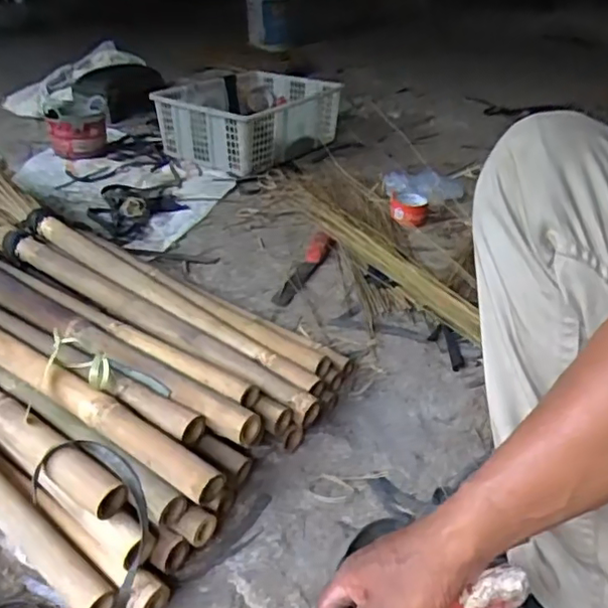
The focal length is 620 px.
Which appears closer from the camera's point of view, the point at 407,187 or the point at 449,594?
the point at 449,594

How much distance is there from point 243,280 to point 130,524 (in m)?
0.563

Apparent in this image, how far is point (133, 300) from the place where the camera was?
2.834 feet

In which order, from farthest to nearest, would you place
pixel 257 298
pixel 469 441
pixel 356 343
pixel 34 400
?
pixel 257 298 → pixel 356 343 → pixel 469 441 → pixel 34 400

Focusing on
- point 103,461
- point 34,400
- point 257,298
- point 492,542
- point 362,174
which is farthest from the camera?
point 362,174

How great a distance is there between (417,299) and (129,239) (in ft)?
1.814

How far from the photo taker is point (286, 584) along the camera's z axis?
593mm

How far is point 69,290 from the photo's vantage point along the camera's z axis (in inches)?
35.18

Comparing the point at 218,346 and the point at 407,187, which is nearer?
the point at 218,346

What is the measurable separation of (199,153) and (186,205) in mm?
223

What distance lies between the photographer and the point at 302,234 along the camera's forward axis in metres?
1.262

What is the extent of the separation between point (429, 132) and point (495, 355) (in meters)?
1.603

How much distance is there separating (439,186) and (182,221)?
0.604 metres

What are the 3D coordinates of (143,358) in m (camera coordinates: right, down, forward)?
(-0.187, 0.064, 0.719)

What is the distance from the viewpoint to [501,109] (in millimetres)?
2268

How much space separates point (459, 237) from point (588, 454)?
954 millimetres

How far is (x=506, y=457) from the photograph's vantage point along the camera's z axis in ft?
1.326

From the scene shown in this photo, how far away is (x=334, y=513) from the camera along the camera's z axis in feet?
2.192

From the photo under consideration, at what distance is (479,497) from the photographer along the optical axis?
1.319 ft

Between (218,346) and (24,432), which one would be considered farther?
(218,346)

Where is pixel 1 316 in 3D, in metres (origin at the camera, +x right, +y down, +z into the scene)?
(-0.359, 0.015, 0.734)

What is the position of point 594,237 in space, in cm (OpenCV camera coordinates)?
(20.7, -4.8, 44.0)

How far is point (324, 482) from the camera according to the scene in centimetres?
70.2
